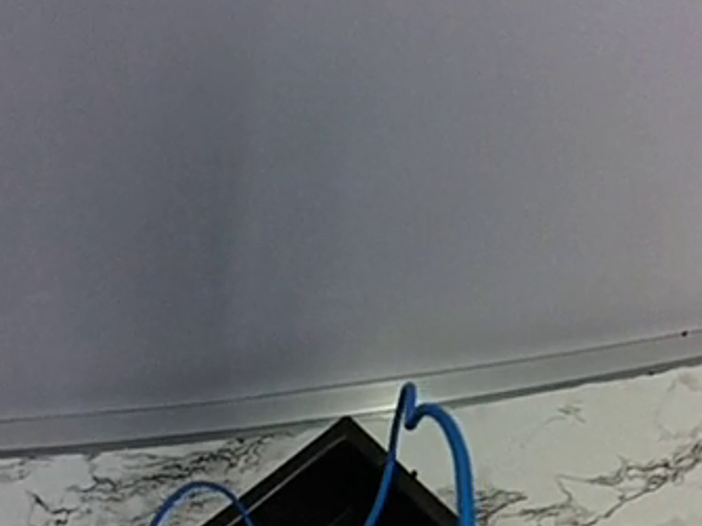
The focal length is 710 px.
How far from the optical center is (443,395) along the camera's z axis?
42.9 cm

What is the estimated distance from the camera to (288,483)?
1.007ft

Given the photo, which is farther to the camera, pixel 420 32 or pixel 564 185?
pixel 564 185

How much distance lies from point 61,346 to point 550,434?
0.958 feet

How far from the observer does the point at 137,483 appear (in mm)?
389

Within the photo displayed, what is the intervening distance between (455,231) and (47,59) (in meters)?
0.214

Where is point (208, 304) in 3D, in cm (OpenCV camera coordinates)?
(-7.7, 2.2, 37.6)

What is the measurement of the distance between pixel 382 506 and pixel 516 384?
0.480 feet

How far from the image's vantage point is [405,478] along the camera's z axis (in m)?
0.305

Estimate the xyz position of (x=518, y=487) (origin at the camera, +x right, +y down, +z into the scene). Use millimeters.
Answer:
(93, 129, 382)

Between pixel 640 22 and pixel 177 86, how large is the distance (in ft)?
0.657

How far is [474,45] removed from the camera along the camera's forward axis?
28.2 centimetres

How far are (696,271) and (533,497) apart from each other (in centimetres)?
17.9

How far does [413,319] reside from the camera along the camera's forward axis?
0.407m

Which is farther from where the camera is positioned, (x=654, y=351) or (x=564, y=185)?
(x=654, y=351)

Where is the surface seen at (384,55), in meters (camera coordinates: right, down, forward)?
(0.012, -0.085, 0.282)

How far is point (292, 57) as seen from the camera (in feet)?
0.911

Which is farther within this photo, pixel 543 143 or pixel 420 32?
pixel 543 143

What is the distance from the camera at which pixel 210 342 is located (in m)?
0.398

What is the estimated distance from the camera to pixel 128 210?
323 mm

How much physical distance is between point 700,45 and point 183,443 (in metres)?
0.356

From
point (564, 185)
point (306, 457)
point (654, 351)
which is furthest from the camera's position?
point (654, 351)

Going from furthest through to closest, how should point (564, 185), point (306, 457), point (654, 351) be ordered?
point (654, 351)
point (564, 185)
point (306, 457)
